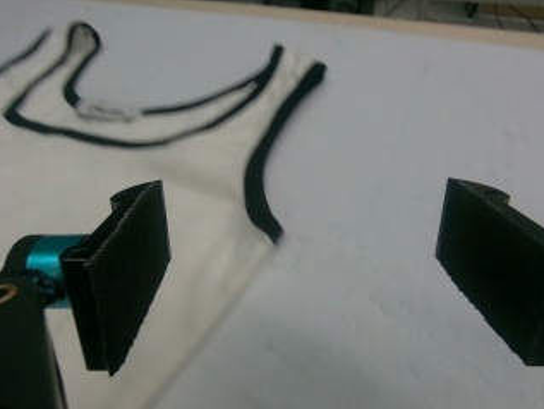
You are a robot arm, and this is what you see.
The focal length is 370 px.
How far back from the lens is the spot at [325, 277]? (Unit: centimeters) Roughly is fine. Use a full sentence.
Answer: The range from the camera to the spot at [325, 277] is 17 cm.
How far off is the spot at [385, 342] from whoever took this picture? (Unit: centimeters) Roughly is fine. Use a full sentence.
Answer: Along the camera's viewing axis, the spot at [385, 342] is 14 cm out.
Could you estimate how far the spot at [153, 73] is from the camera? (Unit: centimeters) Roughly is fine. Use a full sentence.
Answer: The spot at [153, 73] has a depth from the camera of 32 cm.
